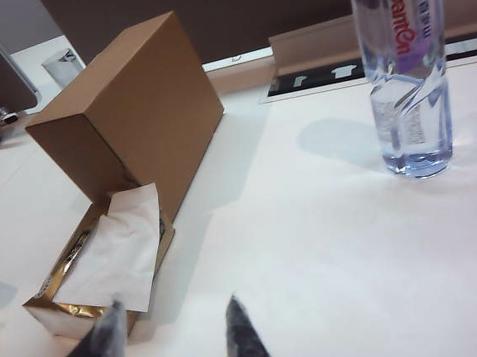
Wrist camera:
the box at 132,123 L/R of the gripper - left
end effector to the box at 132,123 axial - 30.4 cm
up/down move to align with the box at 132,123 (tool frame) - down 10.3 cm
